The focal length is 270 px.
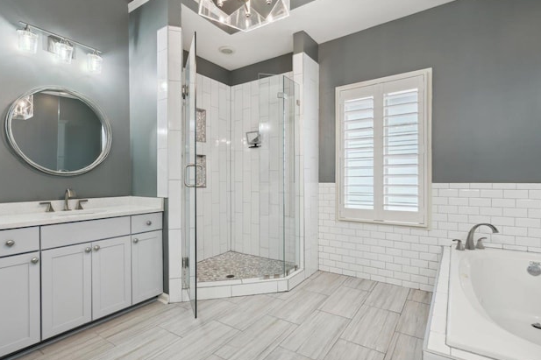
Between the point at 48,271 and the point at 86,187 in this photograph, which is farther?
the point at 86,187

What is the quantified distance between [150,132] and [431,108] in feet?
9.33

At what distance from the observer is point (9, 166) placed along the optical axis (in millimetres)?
2116

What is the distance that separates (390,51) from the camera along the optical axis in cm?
298

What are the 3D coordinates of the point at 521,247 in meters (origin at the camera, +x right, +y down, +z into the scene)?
(2.19, 0.59, 2.35)

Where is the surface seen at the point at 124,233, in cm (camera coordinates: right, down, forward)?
(-126, 46, 228)

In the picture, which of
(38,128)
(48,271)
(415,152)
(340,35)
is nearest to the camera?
(48,271)

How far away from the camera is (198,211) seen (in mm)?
3643

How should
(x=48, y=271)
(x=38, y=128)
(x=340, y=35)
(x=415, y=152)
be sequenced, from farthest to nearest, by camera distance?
(x=340, y=35), (x=415, y=152), (x=38, y=128), (x=48, y=271)

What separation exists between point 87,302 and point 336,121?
3022 mm

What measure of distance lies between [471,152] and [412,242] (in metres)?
1.04

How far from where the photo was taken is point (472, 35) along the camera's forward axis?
256 cm

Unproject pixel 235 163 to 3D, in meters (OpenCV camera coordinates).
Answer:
(-0.53, -0.25, 4.06)

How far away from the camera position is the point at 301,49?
3141 millimetres

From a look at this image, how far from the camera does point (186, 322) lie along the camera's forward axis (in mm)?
2162

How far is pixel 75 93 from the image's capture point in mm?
2482

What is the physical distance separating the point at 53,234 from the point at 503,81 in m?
3.88

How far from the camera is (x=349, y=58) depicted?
3.25m

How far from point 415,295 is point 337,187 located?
1.38 metres

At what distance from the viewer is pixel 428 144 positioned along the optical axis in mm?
2710

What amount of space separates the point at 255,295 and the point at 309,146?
70.1 inches

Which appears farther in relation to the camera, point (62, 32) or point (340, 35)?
point (340, 35)

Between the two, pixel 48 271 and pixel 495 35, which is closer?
pixel 48 271
